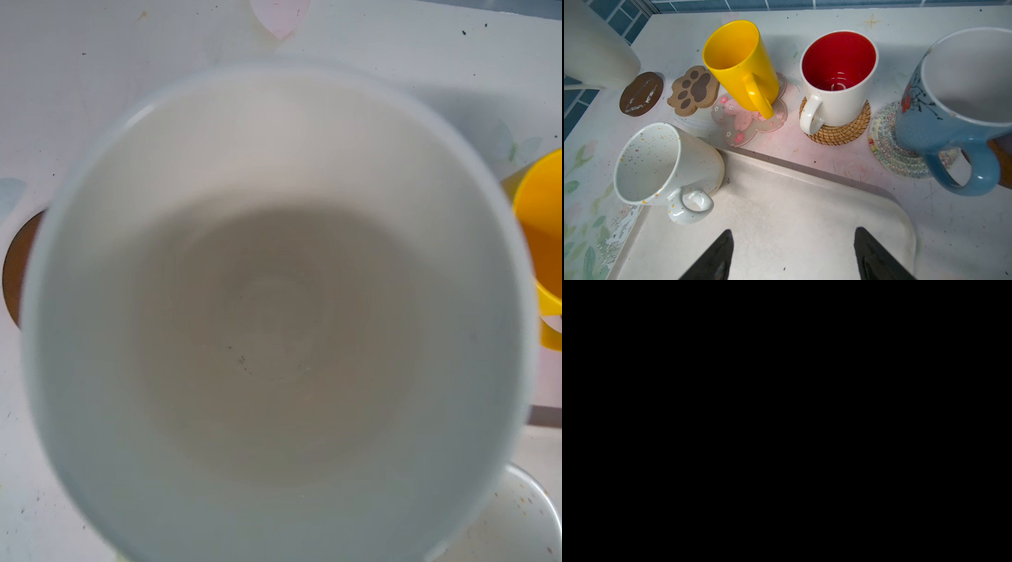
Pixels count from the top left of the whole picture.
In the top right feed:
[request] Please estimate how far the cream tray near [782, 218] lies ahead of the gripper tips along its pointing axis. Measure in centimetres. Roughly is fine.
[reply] 9 centimetres.
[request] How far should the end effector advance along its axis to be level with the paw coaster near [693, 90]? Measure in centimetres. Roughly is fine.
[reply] 29 centimetres along the approach axis.
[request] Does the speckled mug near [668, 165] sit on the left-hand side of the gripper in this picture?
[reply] yes
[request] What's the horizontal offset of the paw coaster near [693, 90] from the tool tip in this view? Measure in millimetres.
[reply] 213 millimetres to the left, more or less.
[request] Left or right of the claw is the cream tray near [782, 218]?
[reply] Confirmed: left.
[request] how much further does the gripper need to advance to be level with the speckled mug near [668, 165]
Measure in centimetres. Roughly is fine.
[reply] Roughly 14 centimetres.
